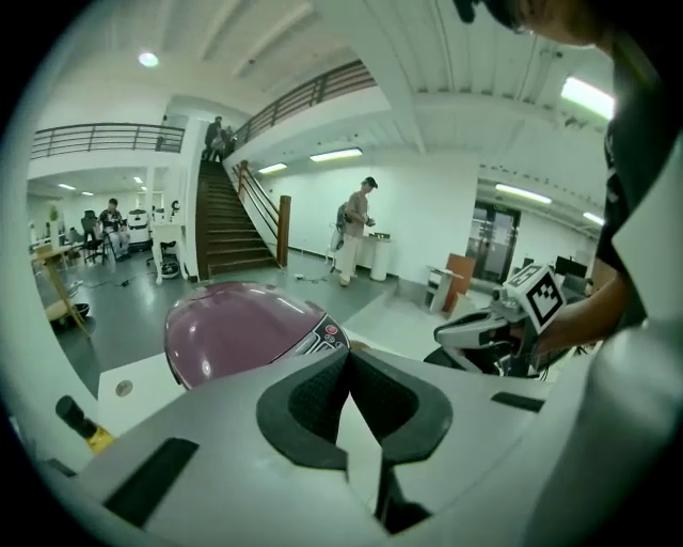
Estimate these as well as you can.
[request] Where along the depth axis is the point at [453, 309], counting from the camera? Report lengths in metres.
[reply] 2.128 metres
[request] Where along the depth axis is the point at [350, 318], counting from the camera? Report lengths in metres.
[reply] 1.579 metres
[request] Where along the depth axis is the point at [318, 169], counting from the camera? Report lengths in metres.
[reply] 3.554 metres
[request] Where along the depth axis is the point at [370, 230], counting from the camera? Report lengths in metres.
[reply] 3.144 metres
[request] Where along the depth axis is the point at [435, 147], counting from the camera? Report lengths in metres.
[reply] 2.167 metres
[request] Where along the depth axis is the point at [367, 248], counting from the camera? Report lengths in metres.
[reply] 3.307 metres
